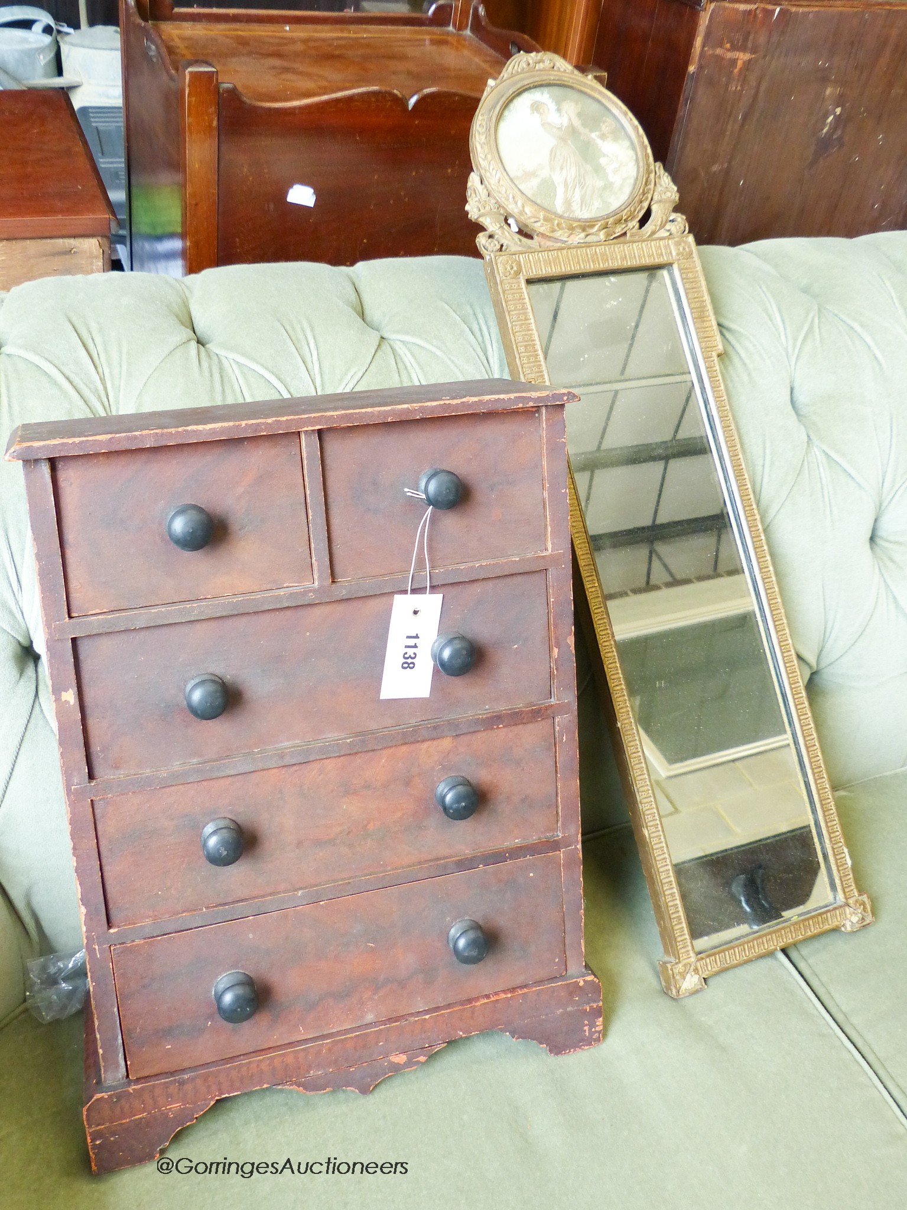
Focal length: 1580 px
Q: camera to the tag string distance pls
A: Around 1.11 metres
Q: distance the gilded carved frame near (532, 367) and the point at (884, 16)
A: Around 0.79 metres
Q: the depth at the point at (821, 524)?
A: Around 1.40 metres
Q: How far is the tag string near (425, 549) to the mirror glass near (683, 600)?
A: Around 0.31 metres
